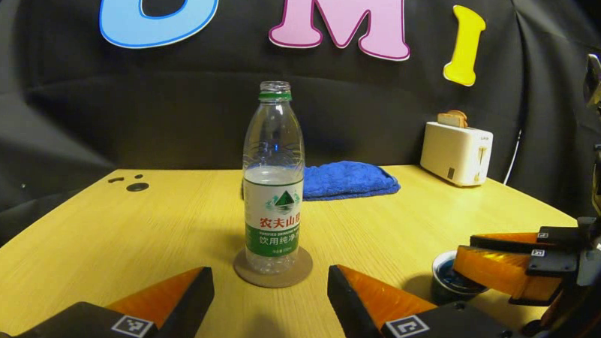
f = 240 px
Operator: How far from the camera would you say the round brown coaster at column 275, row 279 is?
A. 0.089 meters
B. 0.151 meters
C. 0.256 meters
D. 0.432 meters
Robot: C. 0.256 meters
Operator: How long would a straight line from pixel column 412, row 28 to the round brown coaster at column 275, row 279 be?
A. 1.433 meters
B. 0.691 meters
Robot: B. 0.691 meters
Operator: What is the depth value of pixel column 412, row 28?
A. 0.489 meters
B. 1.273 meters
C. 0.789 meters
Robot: A. 0.489 meters
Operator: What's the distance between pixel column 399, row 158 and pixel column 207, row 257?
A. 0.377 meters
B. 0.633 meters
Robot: B. 0.633 meters
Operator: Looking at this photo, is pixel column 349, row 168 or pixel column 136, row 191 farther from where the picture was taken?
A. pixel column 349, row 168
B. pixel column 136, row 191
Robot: A. pixel column 349, row 168
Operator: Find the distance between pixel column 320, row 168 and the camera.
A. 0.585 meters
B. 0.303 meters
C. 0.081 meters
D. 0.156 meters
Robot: A. 0.585 meters
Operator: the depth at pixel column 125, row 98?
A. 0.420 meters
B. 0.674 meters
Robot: A. 0.420 meters
